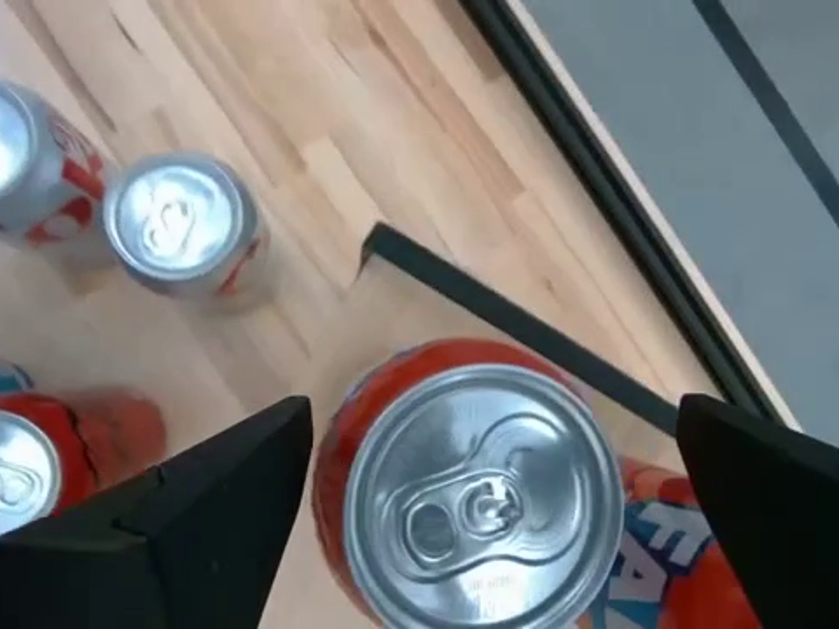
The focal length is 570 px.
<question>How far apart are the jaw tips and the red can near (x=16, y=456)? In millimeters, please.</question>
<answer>211mm</answer>
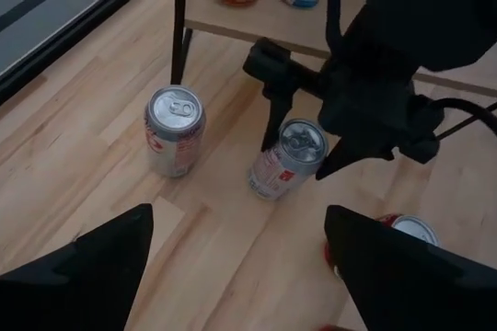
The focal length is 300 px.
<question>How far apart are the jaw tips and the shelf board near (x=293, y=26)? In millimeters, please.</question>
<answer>299mm</answer>
